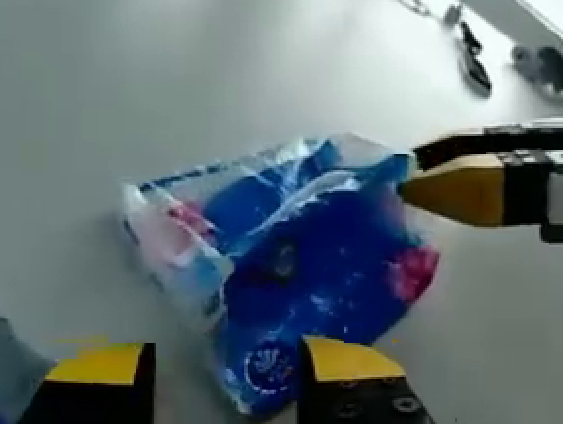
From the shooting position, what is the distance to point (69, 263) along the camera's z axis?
0.142 meters

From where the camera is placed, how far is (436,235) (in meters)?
0.253

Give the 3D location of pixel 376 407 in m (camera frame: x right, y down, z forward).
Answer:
(0.022, 0.043, 0.085)

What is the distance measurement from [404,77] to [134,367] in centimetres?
40.7

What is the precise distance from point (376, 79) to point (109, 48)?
0.814 ft

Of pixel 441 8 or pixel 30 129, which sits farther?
pixel 441 8

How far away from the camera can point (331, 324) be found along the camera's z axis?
168 millimetres

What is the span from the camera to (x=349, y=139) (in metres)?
0.239

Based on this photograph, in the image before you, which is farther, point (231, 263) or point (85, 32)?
point (85, 32)

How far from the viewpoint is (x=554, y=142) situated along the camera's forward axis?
19.4 cm

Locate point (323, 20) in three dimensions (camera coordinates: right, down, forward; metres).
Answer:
(0.054, -0.214, 0.439)

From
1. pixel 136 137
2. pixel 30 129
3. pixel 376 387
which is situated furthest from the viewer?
pixel 136 137

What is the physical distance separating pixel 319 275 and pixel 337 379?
8.4cm

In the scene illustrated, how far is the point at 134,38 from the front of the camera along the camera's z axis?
0.261 meters

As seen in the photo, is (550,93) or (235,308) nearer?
(235,308)

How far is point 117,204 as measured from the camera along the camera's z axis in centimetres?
16.9

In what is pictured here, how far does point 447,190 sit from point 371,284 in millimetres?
61

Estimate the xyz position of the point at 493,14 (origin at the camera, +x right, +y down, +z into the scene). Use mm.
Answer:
(1045, -877, 1640)

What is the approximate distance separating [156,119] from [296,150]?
0.263 ft

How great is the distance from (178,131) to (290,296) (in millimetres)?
110

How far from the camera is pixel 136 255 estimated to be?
15.8 cm

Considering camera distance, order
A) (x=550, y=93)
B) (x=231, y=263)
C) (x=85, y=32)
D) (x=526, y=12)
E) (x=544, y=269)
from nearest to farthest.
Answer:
(x=231, y=263)
(x=85, y=32)
(x=544, y=269)
(x=550, y=93)
(x=526, y=12)

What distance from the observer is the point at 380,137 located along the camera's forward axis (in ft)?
1.001
